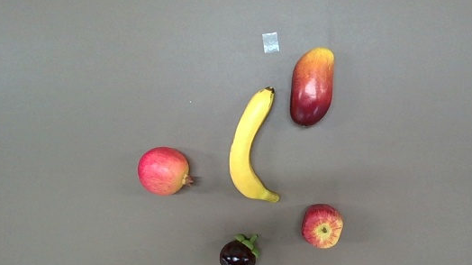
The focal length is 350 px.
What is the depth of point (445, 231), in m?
0.618
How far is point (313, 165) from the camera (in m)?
0.596
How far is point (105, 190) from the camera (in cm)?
60.7
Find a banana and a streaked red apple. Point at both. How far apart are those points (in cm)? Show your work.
Banana: pixel (249, 185), depth ≈ 57.0 cm
Streaked red apple: pixel (322, 227), depth ≈ 55.1 cm
Gap in the image plane ≈ 13.3 cm
Depth gap = 57.0 - 55.1 = 1.9 cm
Straight-line distance = sqrt(gap in the image plane^2 + depth gap^2) = sqrt(13.3^2 + 1.9^2) = 13.4 cm
